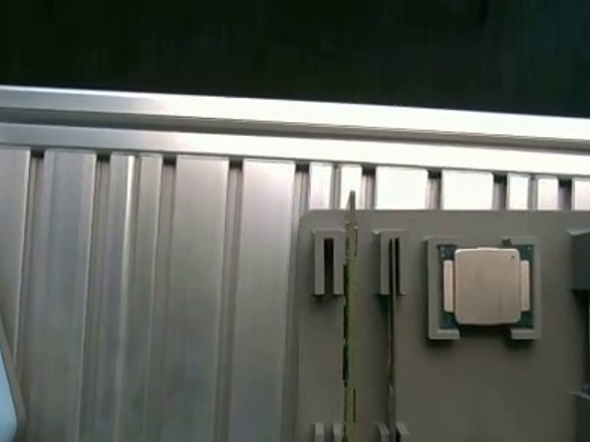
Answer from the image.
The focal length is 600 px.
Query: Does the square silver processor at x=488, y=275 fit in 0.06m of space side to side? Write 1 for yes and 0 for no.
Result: 1
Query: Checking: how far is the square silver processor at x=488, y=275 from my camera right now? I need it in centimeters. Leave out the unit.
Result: 33.4
